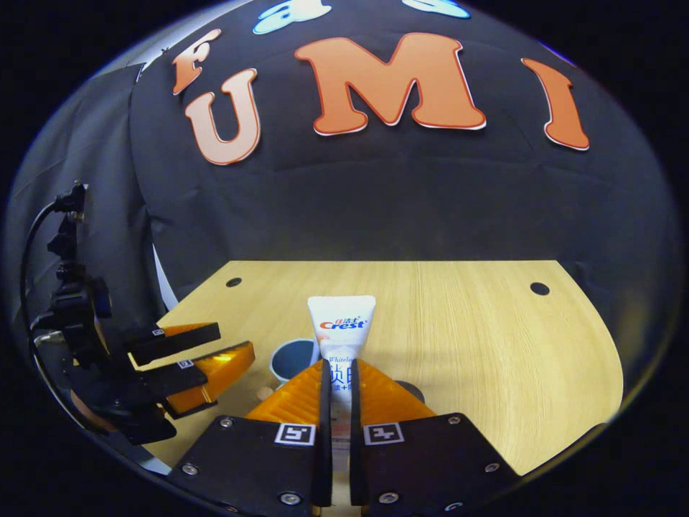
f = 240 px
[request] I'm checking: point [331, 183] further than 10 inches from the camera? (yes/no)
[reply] yes
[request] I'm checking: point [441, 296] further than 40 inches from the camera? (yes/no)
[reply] no
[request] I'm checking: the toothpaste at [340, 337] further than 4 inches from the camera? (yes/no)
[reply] yes
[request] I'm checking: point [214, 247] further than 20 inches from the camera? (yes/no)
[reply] yes
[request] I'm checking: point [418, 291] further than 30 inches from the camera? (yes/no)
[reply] no
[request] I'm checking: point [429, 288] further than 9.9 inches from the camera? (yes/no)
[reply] yes
